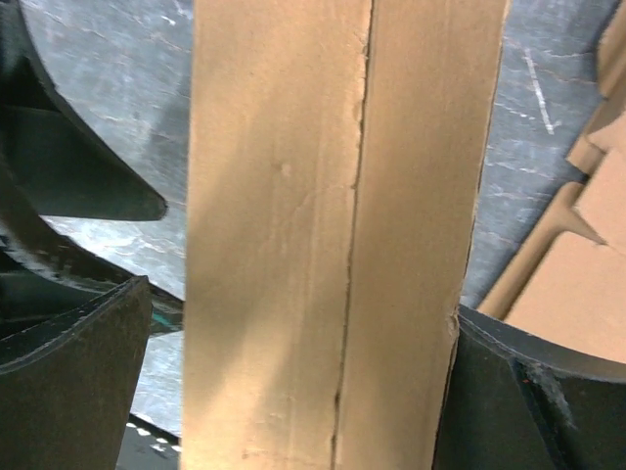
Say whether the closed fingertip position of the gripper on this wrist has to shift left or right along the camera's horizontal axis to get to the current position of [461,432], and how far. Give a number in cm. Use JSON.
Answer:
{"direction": "right", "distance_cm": 4.8}

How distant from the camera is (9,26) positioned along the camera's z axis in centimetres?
14.1

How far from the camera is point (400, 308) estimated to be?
96mm

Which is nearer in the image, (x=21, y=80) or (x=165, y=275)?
(x=21, y=80)

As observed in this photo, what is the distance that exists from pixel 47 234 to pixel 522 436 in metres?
0.126

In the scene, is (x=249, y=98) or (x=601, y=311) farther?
(x=601, y=311)

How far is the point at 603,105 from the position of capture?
348 mm

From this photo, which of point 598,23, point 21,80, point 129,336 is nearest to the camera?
point 129,336

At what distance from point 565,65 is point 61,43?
1.266 ft

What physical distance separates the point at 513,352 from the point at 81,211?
0.198m

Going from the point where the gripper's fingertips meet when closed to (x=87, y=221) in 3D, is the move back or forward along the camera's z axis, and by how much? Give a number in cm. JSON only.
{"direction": "forward", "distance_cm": 16.2}

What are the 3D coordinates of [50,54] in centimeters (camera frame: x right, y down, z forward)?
(-19.3, -13.3, 29.4)

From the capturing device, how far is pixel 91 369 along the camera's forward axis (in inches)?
3.76

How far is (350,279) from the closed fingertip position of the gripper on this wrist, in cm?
5.8

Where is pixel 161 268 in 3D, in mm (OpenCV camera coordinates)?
(-119, 26, 323)

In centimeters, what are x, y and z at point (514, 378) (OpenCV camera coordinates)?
(3.5, 2.5, 7.7)

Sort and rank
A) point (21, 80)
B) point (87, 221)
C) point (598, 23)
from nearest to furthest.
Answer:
point (21, 80), point (87, 221), point (598, 23)

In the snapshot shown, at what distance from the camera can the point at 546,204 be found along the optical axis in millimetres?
360

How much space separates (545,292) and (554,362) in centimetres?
30.9

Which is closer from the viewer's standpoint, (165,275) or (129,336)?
(129,336)

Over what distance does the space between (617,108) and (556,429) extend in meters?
0.322

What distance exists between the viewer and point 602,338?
37.5cm

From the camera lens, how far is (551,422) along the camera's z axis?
0.222 ft

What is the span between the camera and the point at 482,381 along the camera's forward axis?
89 millimetres

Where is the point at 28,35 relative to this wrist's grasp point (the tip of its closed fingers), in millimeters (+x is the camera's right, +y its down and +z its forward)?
(-95, -94, 4)

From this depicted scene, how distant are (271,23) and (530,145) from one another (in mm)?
321

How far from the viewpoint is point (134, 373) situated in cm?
12.5
